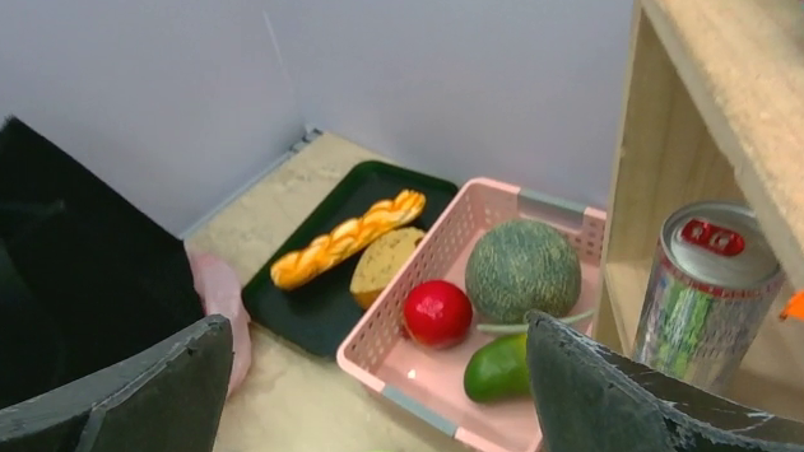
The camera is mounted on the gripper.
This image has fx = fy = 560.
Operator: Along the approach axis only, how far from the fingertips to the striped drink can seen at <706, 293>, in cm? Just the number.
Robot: 6.0
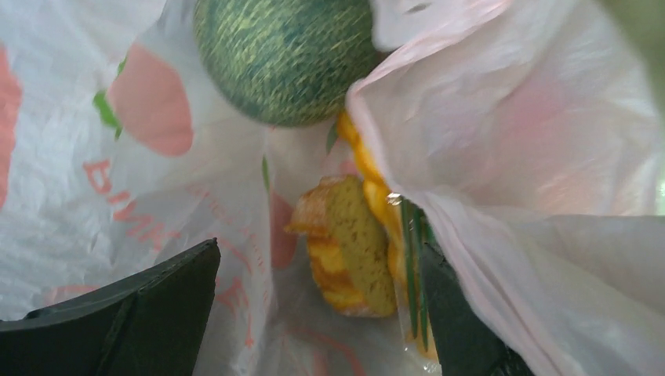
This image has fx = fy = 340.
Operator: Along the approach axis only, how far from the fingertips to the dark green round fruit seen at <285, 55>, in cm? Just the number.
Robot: 10.2
